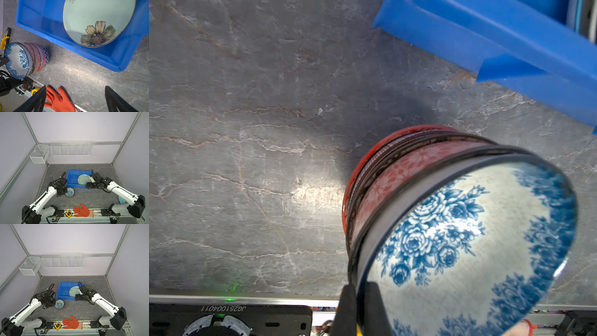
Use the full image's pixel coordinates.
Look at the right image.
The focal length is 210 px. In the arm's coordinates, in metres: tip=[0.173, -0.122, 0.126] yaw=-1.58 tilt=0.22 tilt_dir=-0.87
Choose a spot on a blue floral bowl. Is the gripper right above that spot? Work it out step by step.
Blue floral bowl: pixel (470, 253)
Where the gripper would land: (332, 194)
Offset right in the picture ≈ 0.088 m
Offset up in the picture ≈ -0.011 m
Picture right, in the arm's axes = (cos(yaw), sin(yaw)) = (cos(-1.58), sin(-1.58)) = (-0.009, -1.000)
Picture up, in the arm's axes = (-sin(yaw), cos(yaw)) = (1.000, -0.009)
Move = offset right × picture right + offset up × picture up = 0.088 × (-0.009, -1.000) + (-0.011) × (1.000, -0.009) = (-0.012, -0.088) m
Target = tip + move = (0.173, -0.122) + (-0.012, -0.088) = (0.161, -0.210) m
Distance to move = √((-0.012)² + (-0.088)²) = 0.089 m
Lined up (within 0.02 m)? 0.089 ≥ 0.02, so no
